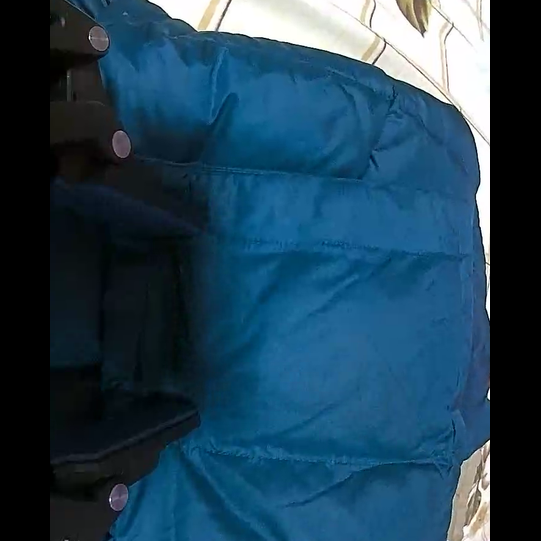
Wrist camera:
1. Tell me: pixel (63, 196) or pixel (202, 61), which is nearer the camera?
Pixel (63, 196)
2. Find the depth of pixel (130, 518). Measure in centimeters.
9.7 cm
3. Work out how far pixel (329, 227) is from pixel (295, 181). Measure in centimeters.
1.8 cm
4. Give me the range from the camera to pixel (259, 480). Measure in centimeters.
10.8 cm
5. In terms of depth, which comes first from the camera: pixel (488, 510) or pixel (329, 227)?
Pixel (329, 227)
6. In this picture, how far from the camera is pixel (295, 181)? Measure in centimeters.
11.9 cm
